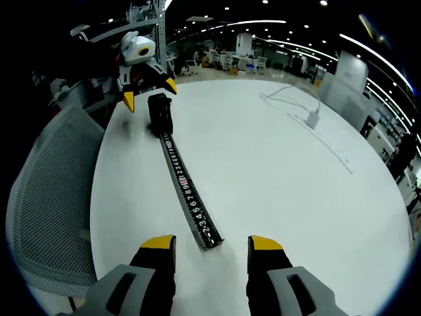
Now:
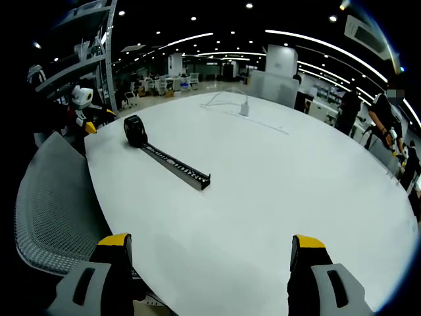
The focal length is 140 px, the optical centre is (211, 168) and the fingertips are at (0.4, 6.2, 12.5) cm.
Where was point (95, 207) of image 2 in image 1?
[87, 201]
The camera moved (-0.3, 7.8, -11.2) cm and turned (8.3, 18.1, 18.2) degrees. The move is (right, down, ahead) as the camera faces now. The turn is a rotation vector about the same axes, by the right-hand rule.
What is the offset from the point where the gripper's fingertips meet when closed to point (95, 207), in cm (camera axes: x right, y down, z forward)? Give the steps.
In image 1: (87, 201)
Lens distortion: too large to triangulate
Estimated depth ≈ 20.4 cm
Right of the camera ≈ -24.0 cm
Down from the camera ≈ 8.0 cm
From the fingertips = (right, down, depth) - fingertips = (-24.0, 8.0, 20.4) - (0.4, 6.2, 12.5) = (-24.4, 1.8, 7.9) cm
Between the fingers? no
